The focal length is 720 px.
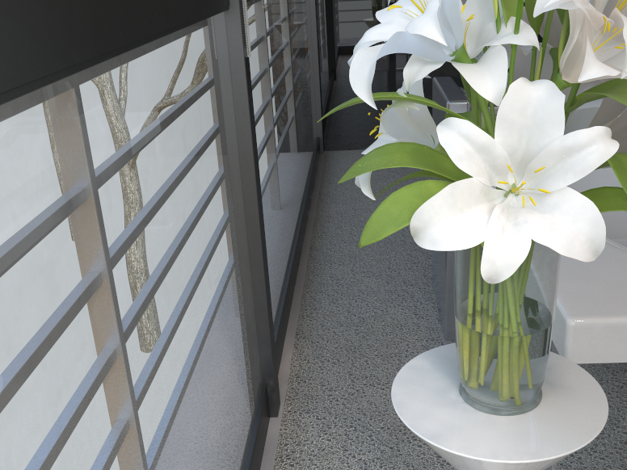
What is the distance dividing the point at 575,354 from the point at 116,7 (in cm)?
89

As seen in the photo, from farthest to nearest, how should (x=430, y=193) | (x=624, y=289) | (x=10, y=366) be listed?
(x=10, y=366)
(x=624, y=289)
(x=430, y=193)

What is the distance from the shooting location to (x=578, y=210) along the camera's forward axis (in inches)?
28.7

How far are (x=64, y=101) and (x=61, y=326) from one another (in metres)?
1.01

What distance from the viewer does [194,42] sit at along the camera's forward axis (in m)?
1.53

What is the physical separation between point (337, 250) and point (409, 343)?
78 cm

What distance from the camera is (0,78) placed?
53 cm

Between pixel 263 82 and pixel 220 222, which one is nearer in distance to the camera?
pixel 220 222

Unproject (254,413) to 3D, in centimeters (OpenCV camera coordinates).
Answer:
(-19, 56, 224)

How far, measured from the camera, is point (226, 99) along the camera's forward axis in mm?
2380

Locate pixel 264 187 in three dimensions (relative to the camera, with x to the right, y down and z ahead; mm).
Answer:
(-185, -180, 2740)

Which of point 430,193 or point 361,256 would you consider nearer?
point 430,193

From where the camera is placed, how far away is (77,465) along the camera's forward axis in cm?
171

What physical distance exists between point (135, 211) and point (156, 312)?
1224mm

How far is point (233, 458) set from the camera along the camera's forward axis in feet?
7.58

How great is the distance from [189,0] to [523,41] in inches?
22.3

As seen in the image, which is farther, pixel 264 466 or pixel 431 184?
pixel 264 466

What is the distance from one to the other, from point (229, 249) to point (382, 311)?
1.87 ft

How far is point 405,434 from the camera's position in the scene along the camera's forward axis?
1717mm

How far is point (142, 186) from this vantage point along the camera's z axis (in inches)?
62.1

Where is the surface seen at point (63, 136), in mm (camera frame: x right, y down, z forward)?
(-1146, -454, 3341)

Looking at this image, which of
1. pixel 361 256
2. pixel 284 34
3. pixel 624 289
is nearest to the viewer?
pixel 624 289

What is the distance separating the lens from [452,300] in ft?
6.78
